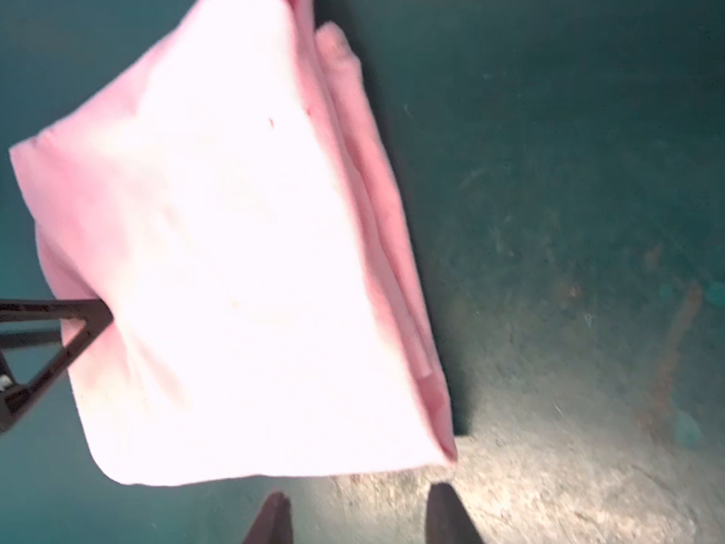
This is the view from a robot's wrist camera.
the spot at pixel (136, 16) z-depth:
26.0 cm
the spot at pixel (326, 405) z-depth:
22.1 cm
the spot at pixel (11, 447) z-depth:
40.1 cm
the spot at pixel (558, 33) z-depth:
16.8 cm
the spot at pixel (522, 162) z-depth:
18.0 cm
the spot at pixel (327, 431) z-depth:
22.4 cm
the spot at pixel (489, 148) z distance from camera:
18.4 cm
